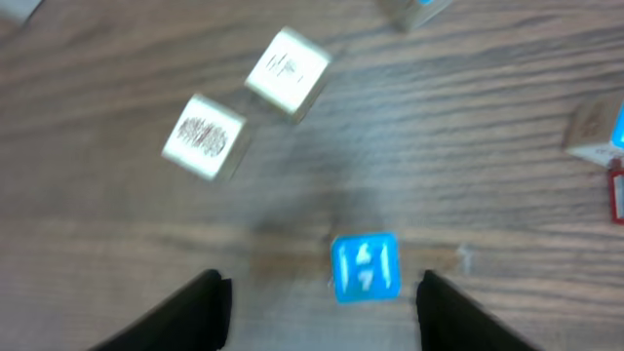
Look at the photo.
Working right-to-left across the frame, which of the pale wooden cube at 207,144 and the blue-faced cube at 365,253 gets handled last, the pale wooden cube at 207,144 or the blue-faced cube at 365,253? -> The pale wooden cube.
To keep the pale wooden cube at 207,144 in the shot while discarding one half, right or left, which half goes? -> Right.
If this photo were flipped upside down, would the blue-faced cube at 365,253 appear above the pale wooden cube at 207,144? -> Yes.
